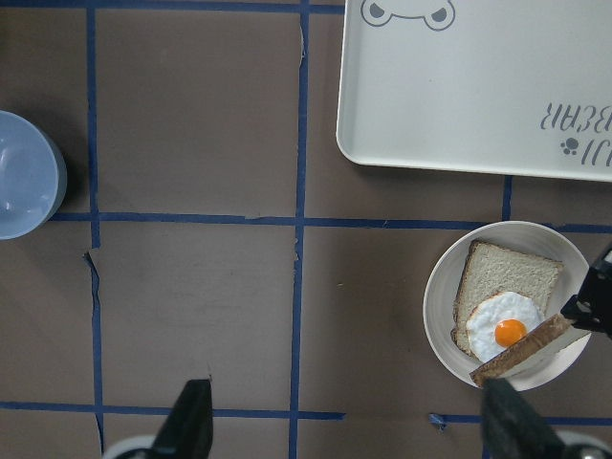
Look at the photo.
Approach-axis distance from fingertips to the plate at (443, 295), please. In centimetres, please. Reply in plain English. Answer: Looking down the gripper's axis, the fingertips are behind the plate at (443, 295) by 35.4 cm.
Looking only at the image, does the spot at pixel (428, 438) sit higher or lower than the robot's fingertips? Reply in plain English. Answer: In the image, the spot at pixel (428, 438) appears lower than the robot's fingertips.
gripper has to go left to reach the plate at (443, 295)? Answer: nope
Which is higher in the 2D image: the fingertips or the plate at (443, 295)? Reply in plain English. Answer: In the 2D image, the plate at (443, 295) appears higher than the fingertips.
